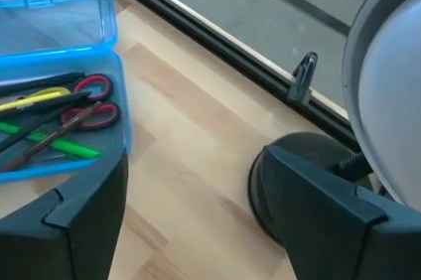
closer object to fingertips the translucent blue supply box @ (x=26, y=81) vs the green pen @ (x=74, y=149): the green pen
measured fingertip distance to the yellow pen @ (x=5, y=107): 32.5 cm
